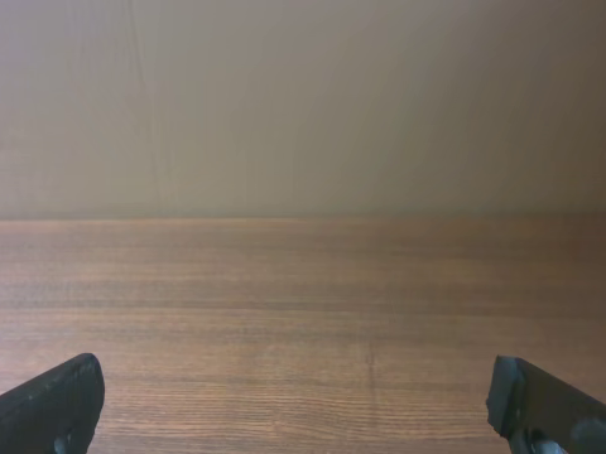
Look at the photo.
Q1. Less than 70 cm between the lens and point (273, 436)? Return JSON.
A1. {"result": true}

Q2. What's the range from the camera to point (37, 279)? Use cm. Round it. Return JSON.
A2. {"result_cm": 49}

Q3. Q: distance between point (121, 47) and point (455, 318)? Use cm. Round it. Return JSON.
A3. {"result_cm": 53}

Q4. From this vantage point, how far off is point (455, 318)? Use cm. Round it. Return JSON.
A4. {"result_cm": 41}

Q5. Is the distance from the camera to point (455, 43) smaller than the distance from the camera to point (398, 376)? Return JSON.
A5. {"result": false}

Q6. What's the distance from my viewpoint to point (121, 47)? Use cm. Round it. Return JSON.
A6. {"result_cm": 54}

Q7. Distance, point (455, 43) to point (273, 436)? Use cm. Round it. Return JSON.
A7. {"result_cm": 51}

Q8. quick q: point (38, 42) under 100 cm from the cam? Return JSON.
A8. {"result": true}

